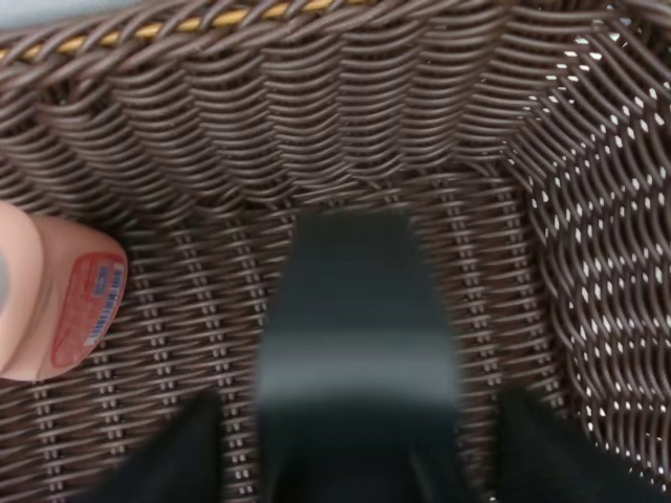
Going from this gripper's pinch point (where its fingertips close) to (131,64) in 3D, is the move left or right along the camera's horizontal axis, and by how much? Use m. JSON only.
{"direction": "left", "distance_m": 0.064}

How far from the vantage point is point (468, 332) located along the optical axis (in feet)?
0.936

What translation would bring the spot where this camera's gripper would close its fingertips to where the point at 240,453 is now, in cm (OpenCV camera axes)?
(-4.6, 5.4, 14.7)

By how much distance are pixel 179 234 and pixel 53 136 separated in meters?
0.080

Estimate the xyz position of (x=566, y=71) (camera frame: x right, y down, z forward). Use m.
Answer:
(0.085, -0.069, 0.242)

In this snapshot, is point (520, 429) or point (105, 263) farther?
point (105, 263)

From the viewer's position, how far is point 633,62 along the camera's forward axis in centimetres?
22.3

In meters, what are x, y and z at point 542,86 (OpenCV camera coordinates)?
(0.078, -0.066, 0.248)

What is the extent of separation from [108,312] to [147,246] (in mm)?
38

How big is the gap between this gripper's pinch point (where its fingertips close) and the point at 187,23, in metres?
0.123

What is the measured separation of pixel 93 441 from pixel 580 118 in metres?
0.239

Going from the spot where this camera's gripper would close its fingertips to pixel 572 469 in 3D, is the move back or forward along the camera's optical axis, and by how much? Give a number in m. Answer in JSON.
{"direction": "back", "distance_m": 0.036}

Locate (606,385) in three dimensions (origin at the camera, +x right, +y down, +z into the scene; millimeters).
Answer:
(105, 51, 253)

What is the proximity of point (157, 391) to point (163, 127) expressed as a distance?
117 millimetres

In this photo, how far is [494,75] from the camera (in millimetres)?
236

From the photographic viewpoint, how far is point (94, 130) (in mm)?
212

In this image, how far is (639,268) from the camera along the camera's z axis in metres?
0.235

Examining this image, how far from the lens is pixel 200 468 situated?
101mm

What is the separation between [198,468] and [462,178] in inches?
8.64

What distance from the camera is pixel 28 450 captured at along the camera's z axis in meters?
0.267

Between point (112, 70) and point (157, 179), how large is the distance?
7.1 centimetres

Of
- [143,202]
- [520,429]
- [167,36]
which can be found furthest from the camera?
[143,202]

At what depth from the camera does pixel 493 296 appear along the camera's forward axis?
288 millimetres

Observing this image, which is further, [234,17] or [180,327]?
[180,327]

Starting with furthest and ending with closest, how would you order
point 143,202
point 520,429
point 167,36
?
1. point 143,202
2. point 167,36
3. point 520,429

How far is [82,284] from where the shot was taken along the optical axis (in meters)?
0.224

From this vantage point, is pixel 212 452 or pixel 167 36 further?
pixel 167 36
